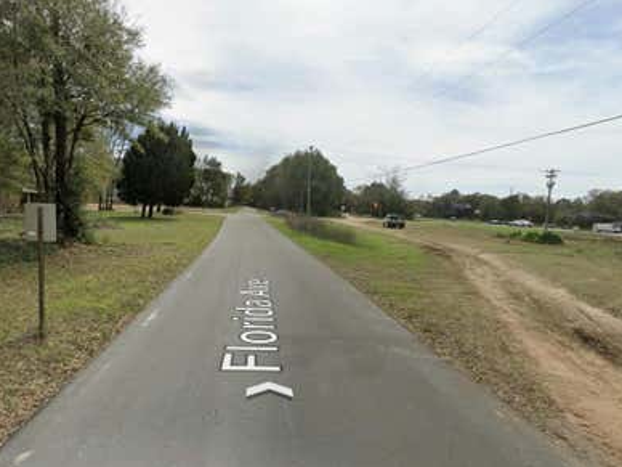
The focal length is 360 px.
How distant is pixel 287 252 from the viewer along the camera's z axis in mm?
14881

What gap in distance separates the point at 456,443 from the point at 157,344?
371 centimetres

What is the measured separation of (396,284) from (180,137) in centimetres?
3483

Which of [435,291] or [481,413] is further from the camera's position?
[435,291]

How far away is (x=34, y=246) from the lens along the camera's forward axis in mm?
12273

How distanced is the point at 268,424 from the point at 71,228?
14.7 meters

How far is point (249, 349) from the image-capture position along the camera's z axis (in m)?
4.79

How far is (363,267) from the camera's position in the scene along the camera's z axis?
12522mm

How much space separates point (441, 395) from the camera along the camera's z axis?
399cm

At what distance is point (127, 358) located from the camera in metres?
4.26

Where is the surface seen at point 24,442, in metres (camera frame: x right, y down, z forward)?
(-2.28, 1.66, 2.61)

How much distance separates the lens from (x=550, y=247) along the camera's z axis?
27922 millimetres

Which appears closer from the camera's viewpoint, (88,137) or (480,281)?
(480,281)

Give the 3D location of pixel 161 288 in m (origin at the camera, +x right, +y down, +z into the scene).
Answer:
(-3.48, 1.26, 7.98)

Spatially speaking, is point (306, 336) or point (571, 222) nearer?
point (306, 336)

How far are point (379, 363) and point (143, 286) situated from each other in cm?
578

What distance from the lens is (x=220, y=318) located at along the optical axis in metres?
6.04

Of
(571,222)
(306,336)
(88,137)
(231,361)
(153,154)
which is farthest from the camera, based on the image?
(571,222)

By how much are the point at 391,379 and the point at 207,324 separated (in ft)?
9.73

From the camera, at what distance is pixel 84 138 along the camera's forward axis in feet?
49.8

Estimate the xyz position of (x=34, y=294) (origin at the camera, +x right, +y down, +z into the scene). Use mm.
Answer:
(-5758, 1269, 6908)

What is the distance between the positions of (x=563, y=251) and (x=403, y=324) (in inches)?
945

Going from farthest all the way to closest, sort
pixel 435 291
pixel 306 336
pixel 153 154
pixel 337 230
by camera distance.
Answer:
pixel 153 154
pixel 337 230
pixel 435 291
pixel 306 336
